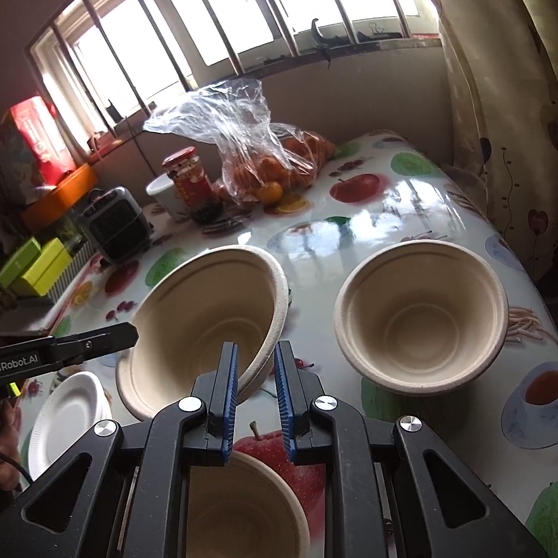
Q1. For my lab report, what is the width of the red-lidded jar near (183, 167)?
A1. 5.7cm.

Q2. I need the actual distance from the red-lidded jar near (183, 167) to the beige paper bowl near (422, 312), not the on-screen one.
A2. 40.4cm.

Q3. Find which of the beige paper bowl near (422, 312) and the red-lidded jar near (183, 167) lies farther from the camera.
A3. The red-lidded jar.

